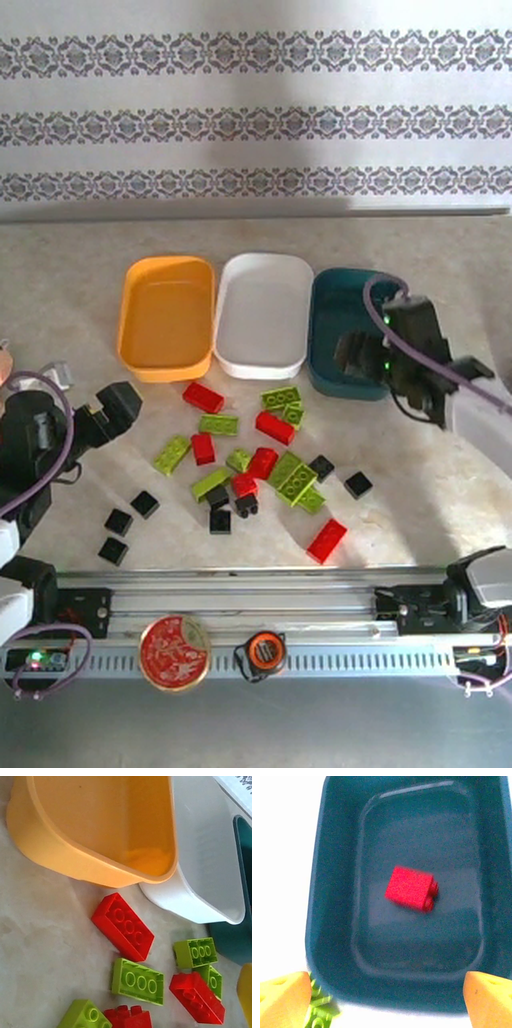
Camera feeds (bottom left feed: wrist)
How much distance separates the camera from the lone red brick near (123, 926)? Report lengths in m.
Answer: 0.257
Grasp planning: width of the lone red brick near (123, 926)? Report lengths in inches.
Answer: 1.4
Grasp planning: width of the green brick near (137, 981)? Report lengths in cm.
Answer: 3.1
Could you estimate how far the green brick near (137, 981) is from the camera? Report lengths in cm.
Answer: 25.8
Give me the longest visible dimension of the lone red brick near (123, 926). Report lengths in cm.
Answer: 6.8
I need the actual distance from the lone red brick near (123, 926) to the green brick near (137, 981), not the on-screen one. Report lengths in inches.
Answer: 2.1
